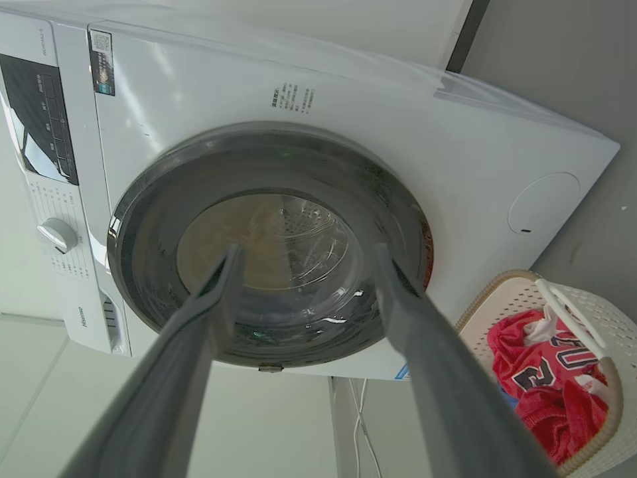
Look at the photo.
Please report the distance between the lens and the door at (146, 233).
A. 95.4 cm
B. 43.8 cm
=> B
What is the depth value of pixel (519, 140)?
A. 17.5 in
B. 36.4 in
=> A
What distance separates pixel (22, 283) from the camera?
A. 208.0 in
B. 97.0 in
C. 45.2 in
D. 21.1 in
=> C
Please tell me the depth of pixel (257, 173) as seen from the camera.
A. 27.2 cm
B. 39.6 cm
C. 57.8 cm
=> B
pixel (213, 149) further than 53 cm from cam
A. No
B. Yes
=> A
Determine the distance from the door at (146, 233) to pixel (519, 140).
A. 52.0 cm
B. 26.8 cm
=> A
